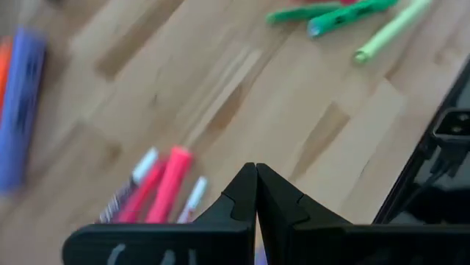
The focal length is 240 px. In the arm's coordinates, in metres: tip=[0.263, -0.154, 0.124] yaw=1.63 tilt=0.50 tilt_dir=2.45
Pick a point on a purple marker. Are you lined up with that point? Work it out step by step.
Purple marker: at (18, 114)
Where the gripper would land: (202, 156)
Gap right in the picture ≈ -0.141 m
Gap up in the picture ≈ 0.036 m
Picture right, in the arm's axes = (cos(yaw), sin(yaw)) = (cos(1.63), sin(1.63)) = (-0.059, 0.998)
Picture up, in the arm's axes = (-sin(yaw), cos(yaw)) = (-0.998, -0.059)
Move = gap right * picture right + gap up * picture up = -0.141 * (-0.059, 0.998) + 0.036 * (-0.998, -0.059) = (-0.028, -0.143) m
Goal = tip + move = (0.263, -0.154) + (-0.028, -0.143) = (0.235, -0.297) m
Length of the move = sqrt((-0.028)^2 + (-0.143)^2) = 0.146 m
Lined up (within 0.02 m)? 0.146 >= 0.02, so no
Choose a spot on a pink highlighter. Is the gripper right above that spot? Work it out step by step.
Pink highlighter: at (178, 165)
Where the gripper would land: (202, 156)
Gap right in the picture ≈ -0.022 m
Gap up in the picture ≈ -0.007 m
Picture right, in the arm's axes = (cos(yaw), sin(yaw)) = (cos(1.63), sin(1.63)) = (-0.059, 0.998)
Picture up, in the arm's axes = (-sin(yaw), cos(yaw)) = (-0.998, -0.059)
Move = gap right * picture right + gap up * picture up = -0.022 * (-0.059, 0.998) + (-0.007) * (-0.998, -0.059) = (0.008, -0.022) m
Goal = tip + move = (0.263, -0.154) + (0.008, -0.022) = (0.271, -0.176) m
Length of the move = sqrt(0.008^2 + (-0.022)^2) = 0.023 m
Lined up (within 0.02 m)? 0.023 >= 0.02, so no
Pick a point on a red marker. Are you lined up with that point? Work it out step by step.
Red marker: at (128, 216)
Where the gripper would land: (202, 156)
Gap right in the picture ≈ -0.065 m
Gap up in the picture ≈ -0.050 m
Picture right, in the arm's axes = (cos(yaw), sin(yaw)) = (cos(1.63), sin(1.63)) = (-0.059, 0.998)
Picture up, in the arm's axes = (-sin(yaw), cos(yaw)) = (-0.998, -0.059)
Move = gap right * picture right + gap up * picture up = -0.065 * (-0.059, 0.998) + (-0.050) * (-0.998, -0.059) = (0.054, -0.062) m
Goal = tip + move = (0.263, -0.154) + (0.054, -0.062) = (0.317, -0.216) m
Length of the move = sqrt(0.054^2 + (-0.062)^2) = 0.082 m
Lined up (within 0.02 m)? 0.082 >= 0.02, so no
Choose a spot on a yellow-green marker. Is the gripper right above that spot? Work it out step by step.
Yellow-green marker: at (410, 15)
Where the gripper would land: (202, 156)
Gap right in the picture ≈ 0.238 m
Gap up in the picture ≈ 0.159 m
Picture right, in the arm's axes = (cos(yaw), sin(yaw)) = (cos(1.63), sin(1.63)) = (-0.059, 0.998)
Picture up, in the arm's axes = (-sin(yaw), cos(yaw)) = (-0.998, -0.059)
Move = gap right * picture right + gap up * picture up = 0.238 * (-0.059, 0.998) + 0.159 * (-0.998, -0.059) = (-0.173, 0.228) m
Goal = tip + move = (0.263, -0.154) + (-0.173, 0.228) = (0.090, 0.074) m
Length of the move = sqrt((-0.173)^2 + 0.228^2) = 0.286 m
Lined up (within 0.02 m)? 0.286 >= 0.02, so no
